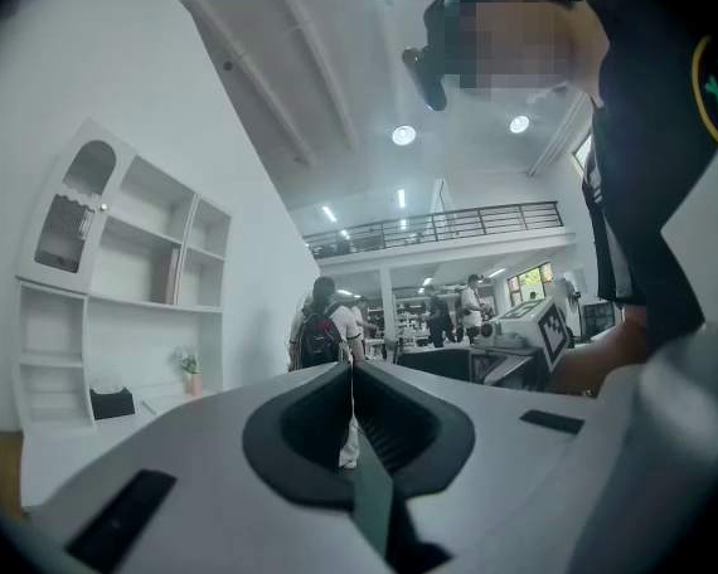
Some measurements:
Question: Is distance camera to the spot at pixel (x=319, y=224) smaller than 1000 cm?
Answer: Yes

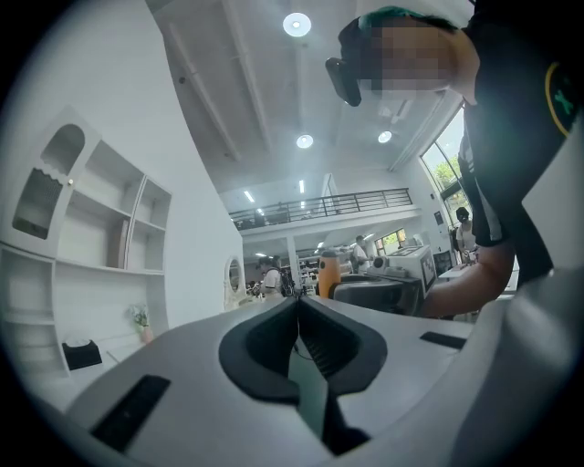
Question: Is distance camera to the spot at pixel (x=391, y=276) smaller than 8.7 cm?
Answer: No

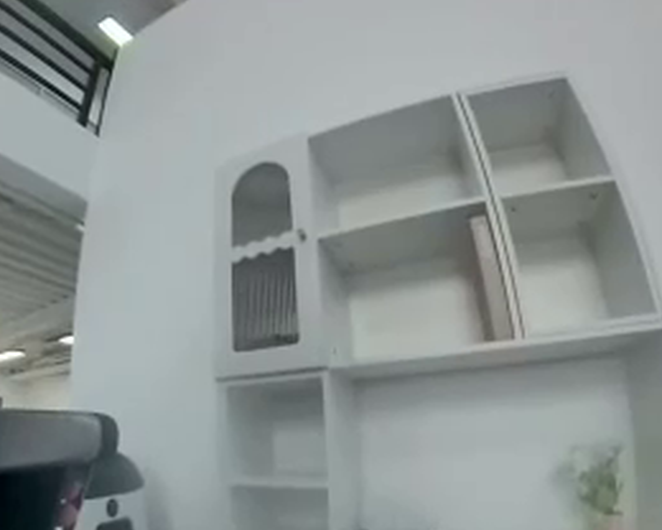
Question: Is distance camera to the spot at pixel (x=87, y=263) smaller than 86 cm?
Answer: No

